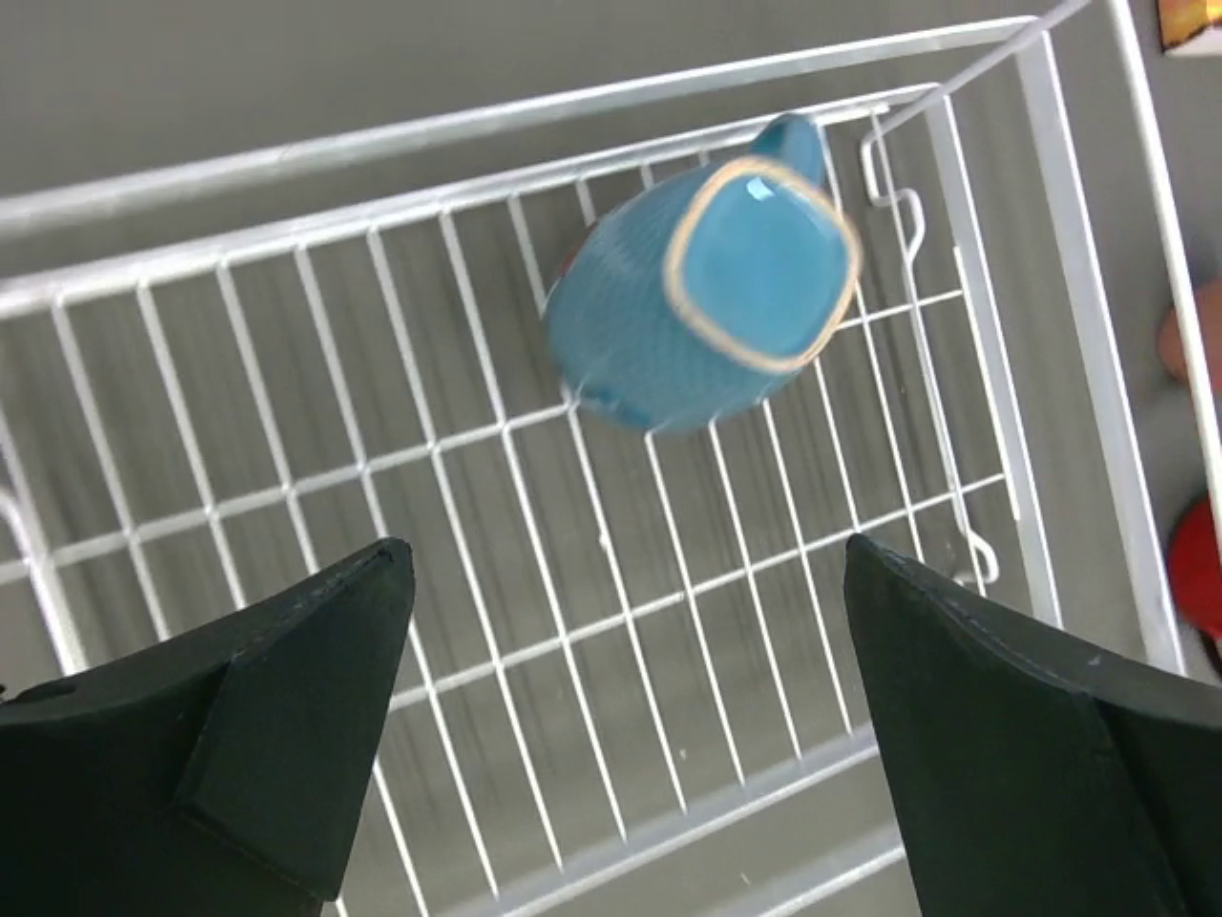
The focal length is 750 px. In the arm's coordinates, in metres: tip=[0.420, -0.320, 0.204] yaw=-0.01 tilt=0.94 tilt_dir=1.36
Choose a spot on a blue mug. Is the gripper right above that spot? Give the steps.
Blue mug: at (711, 285)
Going straight down, the gripper lands at: (522, 522)
Offset right in the picture ≈ 0.029 m
Offset up in the picture ≈ 0.064 m
Picture right, in the arm's axes = (cos(yaw), sin(yaw)) = (cos(-0.01), sin(-0.01)) = (1.000, -0.010)
Picture up, in the arm's axes = (-sin(yaw), cos(yaw)) = (0.010, 1.000)
Move = offset right * picture right + offset up * picture up = 0.029 * (1.000, -0.010) + 0.064 * (0.010, 1.000) = (0.030, 0.064) m
New position = tip + move = (0.420, -0.320) + (0.030, 0.064) = (0.450, -0.256) m
Length of the move = sqrt(0.030^2 + 0.064^2) = 0.071 m
Lined up (within 0.02 m)? 0.071 >= 0.02, so no
